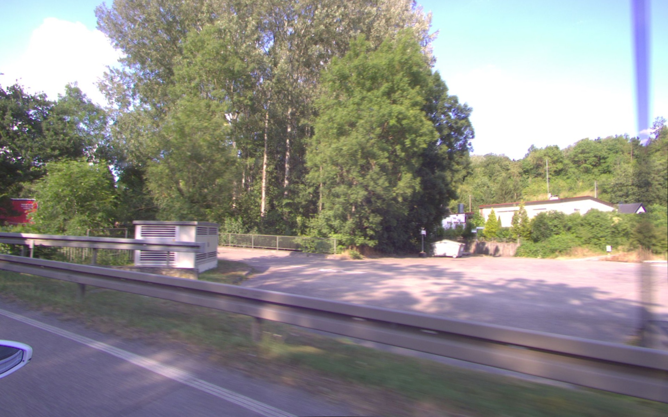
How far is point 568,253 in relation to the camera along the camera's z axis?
3639 centimetres

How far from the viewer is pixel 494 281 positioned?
13528mm

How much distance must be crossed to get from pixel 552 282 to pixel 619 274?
5.91 m

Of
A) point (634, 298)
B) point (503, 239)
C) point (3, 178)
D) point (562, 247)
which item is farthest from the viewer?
point (503, 239)

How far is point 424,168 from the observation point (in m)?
28.1

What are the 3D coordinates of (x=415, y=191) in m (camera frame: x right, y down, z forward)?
(6.00, -1.63, 25.15)

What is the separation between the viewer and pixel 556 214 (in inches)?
1626

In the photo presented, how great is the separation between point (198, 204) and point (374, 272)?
8.23 meters

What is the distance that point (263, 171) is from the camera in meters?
37.6

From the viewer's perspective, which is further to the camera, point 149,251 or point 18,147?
point 18,147

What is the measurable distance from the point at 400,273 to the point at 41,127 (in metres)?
26.7

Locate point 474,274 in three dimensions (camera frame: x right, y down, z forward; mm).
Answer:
(6516, 2640, 15860)

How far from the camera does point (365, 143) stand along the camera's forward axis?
65.7ft

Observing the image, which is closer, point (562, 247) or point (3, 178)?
point (3, 178)

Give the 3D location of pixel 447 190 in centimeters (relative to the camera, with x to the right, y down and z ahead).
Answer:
(935, -191, 2809)

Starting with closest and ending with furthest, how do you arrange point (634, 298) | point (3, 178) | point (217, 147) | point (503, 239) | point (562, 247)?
point (634, 298) → point (217, 147) → point (3, 178) → point (562, 247) → point (503, 239)

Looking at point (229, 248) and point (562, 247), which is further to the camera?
point (562, 247)

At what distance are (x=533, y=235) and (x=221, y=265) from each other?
4201 cm

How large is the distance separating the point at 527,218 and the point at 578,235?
5.63 meters

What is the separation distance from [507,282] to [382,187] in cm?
983

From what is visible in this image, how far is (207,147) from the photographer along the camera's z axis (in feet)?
47.4

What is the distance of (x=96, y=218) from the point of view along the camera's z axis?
16.8 m

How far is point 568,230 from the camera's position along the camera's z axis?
4068 cm
